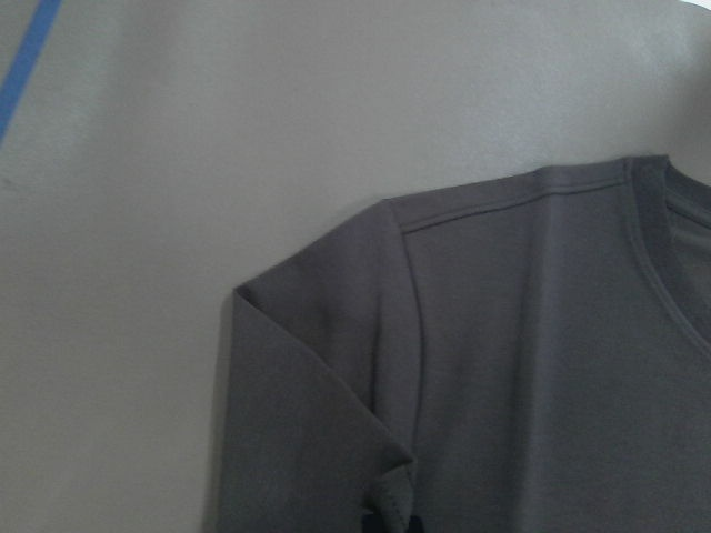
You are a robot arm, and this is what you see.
what depth is the point at (218, 324) at
Measure in inches. Answer in JSON. Answer: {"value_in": 8.4}
quick check: the point at (289, 412) or the point at (552, 108) closer to cam? Answer in JSON. Answer: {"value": "point at (289, 412)"}
Tell me the distance between the point at (218, 324) and the point at (289, 412). Measure in inches. Answer in JSON. Answer: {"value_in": 1.9}
Let me know the depth of the point at (423, 146). Measure in inches. Answer in JSON. Answer: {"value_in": 9.9}
Estimate the camera's range to the point at (11, 81). Measure in inches. Answer in JSON. Answer: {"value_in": 8.9}
Now find how far the point at (423, 146) is from the point at (137, 38). Measure in inches. Answer in JSON. Answer: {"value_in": 5.7}
